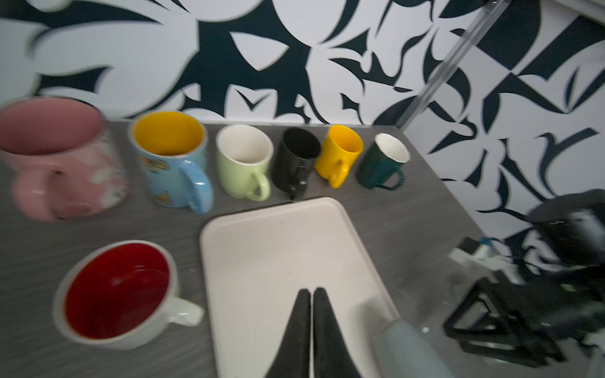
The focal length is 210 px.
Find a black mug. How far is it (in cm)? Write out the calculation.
Pixel: (286, 163)
Edge pixels: (283, 190), (307, 130)
Size in the image = √((307 - 283)² + (190 - 130)²) = 65 px
Real size ≈ 12.2 cm
Distance from the camera = focal length × real size / size in the image = 210 × 12.2 / 65 = 39.4 cm
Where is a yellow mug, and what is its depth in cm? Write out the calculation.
Pixel: (341, 160)
Edge pixels: (323, 177), (352, 129)
Size in the image = √((352 - 323)² + (177 - 129)²) = 56 px
Real size ≈ 11.9 cm
Distance from the camera = focal length × real size / size in the image = 210 × 11.9 / 56 = 44.6 cm
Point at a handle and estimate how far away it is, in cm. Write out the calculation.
Pixel: (200, 200)
Edge pixels: (193, 162), (204, 213)
Size in the image = √((204 - 193)² + (213 - 162)²) = 52 px
Real size ≈ 6.9 cm
Distance from the camera = focal length × real size / size in the image = 210 × 6.9 / 52 = 27.9 cm
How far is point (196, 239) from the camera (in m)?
0.321
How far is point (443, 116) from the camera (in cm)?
72.5
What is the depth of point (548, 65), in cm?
51.0
